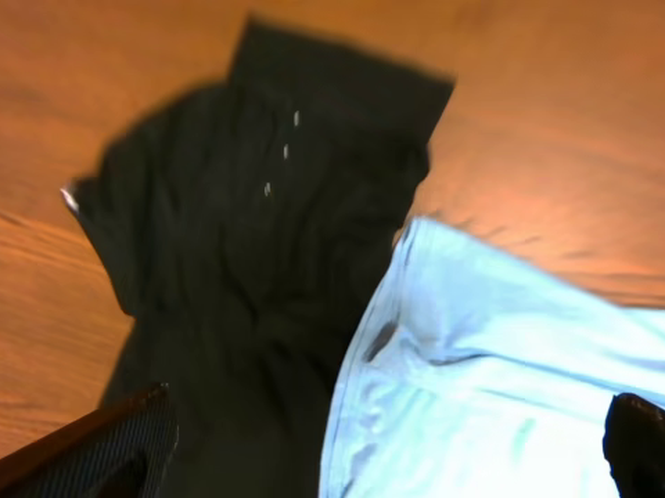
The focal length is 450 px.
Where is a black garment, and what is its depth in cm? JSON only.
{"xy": [245, 199], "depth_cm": 41.3}
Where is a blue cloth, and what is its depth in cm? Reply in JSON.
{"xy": [495, 354], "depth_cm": 41.6}
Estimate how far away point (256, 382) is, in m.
0.404
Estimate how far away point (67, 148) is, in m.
0.426
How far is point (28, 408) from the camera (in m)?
0.416
